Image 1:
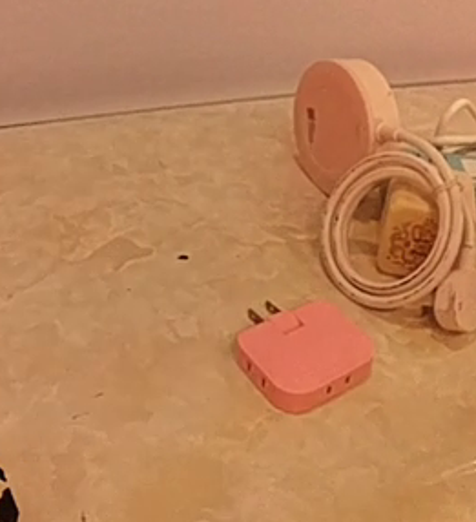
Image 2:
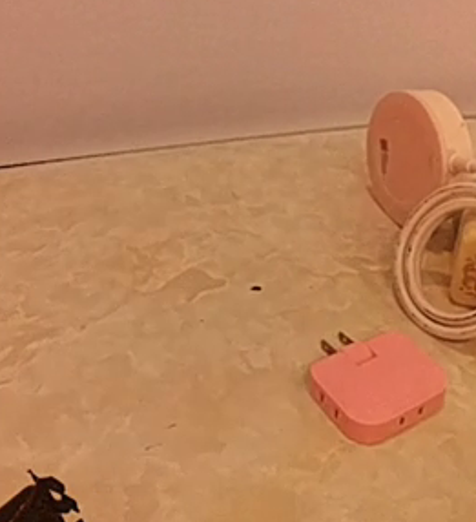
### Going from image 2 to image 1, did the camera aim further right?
Yes

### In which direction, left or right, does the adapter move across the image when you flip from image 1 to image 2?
Right

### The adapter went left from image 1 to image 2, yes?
No

